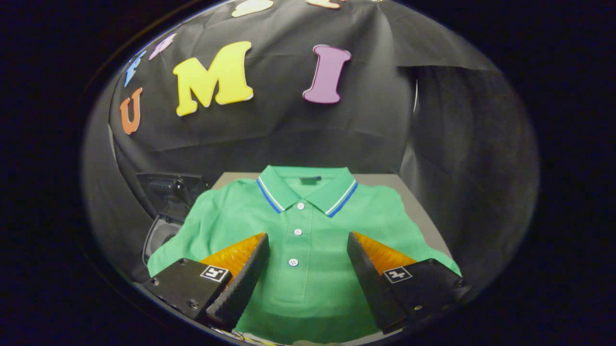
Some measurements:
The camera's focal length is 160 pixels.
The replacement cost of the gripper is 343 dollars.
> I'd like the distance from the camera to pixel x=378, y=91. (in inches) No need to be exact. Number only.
18
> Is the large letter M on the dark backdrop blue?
No, the letter M is yellow.
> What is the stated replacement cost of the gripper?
343 dollars.
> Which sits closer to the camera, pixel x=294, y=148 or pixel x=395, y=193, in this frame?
pixel x=395, y=193
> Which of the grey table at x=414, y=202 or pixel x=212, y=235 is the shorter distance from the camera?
pixel x=212, y=235
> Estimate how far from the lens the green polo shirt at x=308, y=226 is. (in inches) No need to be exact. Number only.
6
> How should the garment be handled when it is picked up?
Grip the fabric gently, avoiding the buttons.
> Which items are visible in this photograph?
A polo shirt on a flat surface, a two-jawed gripper, and colourful letters on a dark fabric backdrop are visible.
